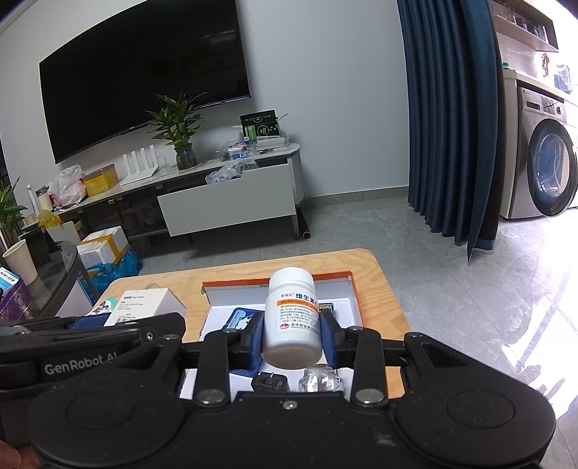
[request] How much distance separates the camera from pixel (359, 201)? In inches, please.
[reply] Seen from the camera, pixel (359, 201) lies at a depth of 67.8in.
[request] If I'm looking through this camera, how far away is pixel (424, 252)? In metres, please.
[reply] Pixel (424, 252) lies at roughly 1.129m from the camera.
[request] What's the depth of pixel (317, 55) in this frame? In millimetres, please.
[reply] In camera coordinates, pixel (317, 55) has a depth of 1262mm.
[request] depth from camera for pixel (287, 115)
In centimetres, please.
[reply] The camera is separated from pixel (287, 115) by 143.5cm.
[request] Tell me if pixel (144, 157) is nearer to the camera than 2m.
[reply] yes
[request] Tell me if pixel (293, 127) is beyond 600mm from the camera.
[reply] yes
